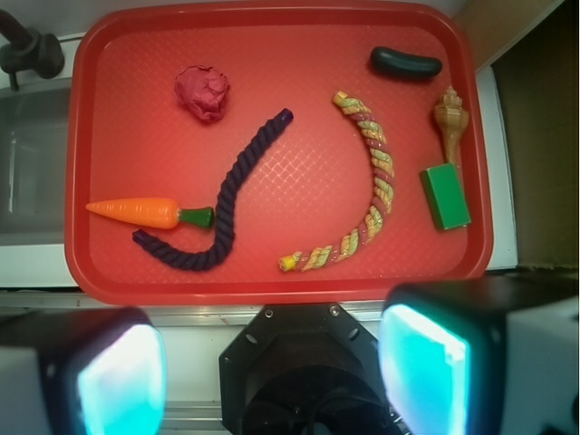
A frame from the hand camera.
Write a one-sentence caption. A red tray holds two twisted ropes, a carrot and several other small objects.
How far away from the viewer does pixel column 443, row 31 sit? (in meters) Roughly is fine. 0.28 meters
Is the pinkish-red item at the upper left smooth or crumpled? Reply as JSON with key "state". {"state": "crumpled"}
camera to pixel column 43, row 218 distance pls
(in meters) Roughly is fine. 0.29 meters
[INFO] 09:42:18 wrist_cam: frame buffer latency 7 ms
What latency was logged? 7 ms
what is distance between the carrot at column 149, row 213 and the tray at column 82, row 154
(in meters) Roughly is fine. 0.09 meters
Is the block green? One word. Yes
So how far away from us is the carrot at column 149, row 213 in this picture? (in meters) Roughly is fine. 0.26 meters
